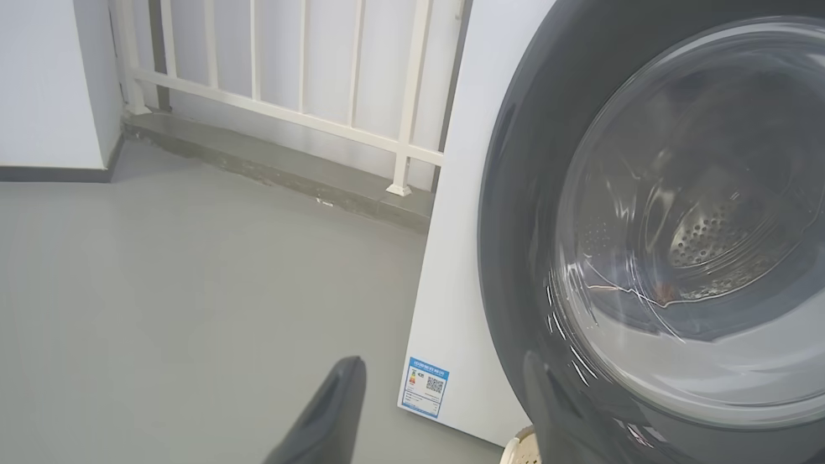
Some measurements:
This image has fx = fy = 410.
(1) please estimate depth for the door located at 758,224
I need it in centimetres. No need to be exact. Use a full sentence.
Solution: Along the camera's viewing axis, the door located at 758,224 is 43 centimetres out.
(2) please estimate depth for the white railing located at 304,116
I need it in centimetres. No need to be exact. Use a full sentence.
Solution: Along the camera's viewing axis, the white railing located at 304,116 is 123 centimetres out.
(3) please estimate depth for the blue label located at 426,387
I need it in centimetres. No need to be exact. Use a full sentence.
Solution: Along the camera's viewing axis, the blue label located at 426,387 is 64 centimetres out.
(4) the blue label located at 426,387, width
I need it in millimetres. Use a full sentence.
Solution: From the image, the width of the blue label located at 426,387 is estimated at 66 millimetres.
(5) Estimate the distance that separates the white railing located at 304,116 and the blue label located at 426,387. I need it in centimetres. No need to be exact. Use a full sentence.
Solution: The estimated distance from the blue label located at 426,387 to the white railing located at 304,116 is 100 centimetres.
